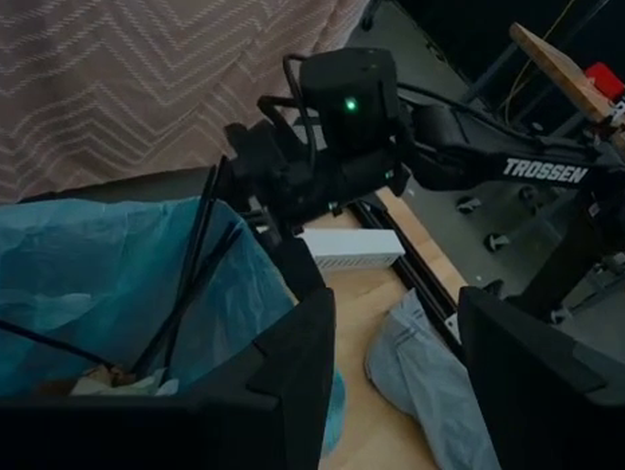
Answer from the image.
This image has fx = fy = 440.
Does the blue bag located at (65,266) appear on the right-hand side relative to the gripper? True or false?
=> False.
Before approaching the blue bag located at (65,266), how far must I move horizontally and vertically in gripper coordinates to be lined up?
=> Left 19.3 cm / down 5.5 cm.
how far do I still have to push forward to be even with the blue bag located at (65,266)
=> About 14.5 cm.
